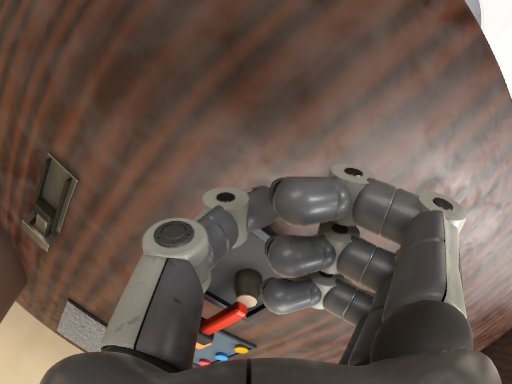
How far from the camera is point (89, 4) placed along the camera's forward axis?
0.511 ft

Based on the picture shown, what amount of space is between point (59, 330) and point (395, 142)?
817mm

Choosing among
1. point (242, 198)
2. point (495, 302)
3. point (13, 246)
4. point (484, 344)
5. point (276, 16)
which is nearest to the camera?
point (242, 198)

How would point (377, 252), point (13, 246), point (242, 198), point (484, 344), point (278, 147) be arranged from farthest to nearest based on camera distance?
point (484, 344) > point (13, 246) > point (278, 147) > point (242, 198) > point (377, 252)

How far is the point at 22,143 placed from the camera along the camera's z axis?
0.23 meters

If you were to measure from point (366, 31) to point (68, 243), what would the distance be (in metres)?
0.45

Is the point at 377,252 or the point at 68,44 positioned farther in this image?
the point at 68,44

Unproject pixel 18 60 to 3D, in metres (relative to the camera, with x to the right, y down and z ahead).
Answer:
(-0.281, -0.155, 0.175)

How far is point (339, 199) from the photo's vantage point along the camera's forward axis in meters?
0.10

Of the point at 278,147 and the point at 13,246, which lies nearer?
the point at 278,147

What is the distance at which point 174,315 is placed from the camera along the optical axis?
0.230ft

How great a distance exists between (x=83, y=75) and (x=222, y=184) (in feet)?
0.60

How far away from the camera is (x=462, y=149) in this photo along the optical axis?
20.6 cm

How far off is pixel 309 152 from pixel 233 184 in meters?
0.08

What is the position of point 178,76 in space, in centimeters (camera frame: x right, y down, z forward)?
(-6.6, -9.8, 19.3)

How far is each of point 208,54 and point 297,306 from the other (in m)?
0.19

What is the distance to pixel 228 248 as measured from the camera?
0.12 m

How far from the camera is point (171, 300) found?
0.242 ft

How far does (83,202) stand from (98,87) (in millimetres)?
144

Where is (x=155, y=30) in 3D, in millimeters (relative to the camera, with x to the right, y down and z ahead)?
(-86, -138, 173)

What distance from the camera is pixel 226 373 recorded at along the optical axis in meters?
0.03

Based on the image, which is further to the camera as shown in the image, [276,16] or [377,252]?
[276,16]

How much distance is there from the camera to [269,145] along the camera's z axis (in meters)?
0.22
